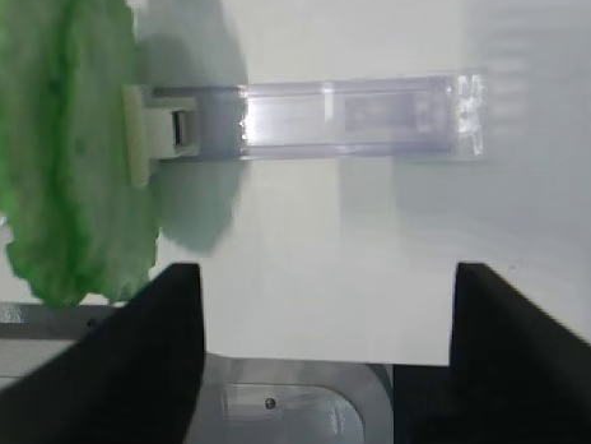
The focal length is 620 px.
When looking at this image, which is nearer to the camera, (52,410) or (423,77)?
(52,410)

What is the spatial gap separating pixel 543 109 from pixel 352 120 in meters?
0.081

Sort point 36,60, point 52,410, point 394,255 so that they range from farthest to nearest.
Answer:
point 394,255
point 36,60
point 52,410

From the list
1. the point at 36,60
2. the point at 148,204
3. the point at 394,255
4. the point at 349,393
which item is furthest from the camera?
the point at 349,393

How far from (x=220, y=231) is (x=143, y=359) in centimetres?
20.4

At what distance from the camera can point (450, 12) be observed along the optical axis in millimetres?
253

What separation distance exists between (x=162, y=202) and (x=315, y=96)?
86mm

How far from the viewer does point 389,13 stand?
25.7cm

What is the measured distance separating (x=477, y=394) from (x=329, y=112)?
0.188 metres

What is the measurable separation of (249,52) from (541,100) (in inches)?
5.02

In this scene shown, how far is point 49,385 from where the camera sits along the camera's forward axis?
0.079 metres

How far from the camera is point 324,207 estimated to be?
281mm

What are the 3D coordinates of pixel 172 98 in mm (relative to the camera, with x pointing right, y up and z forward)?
(-54, 54, 274)

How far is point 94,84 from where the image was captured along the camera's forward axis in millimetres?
201

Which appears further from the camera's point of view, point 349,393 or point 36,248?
point 349,393

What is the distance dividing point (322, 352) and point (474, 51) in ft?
0.499

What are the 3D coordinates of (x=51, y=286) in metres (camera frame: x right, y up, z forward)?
(-0.073, -0.019, 0.194)

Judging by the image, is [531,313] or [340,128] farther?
[340,128]

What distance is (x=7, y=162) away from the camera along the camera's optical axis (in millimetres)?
165

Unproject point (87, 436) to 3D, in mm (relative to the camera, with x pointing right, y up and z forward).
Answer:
(-22, -23, 69)

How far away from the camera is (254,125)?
10.90 inches

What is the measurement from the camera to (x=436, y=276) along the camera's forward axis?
279mm

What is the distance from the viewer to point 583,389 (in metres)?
0.074
